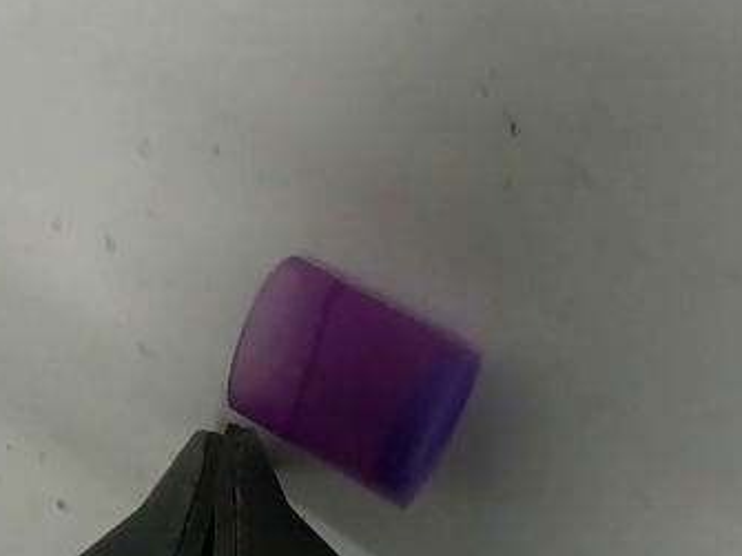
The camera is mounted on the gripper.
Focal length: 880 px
I'm curious how long the purple cap is. (Unit: metres) 0.035m.
Tell me the width of the purple cap in the real world. (Unit: metres) 0.024m.
At what distance from the camera does the purple cap appear in metres? 0.124m.
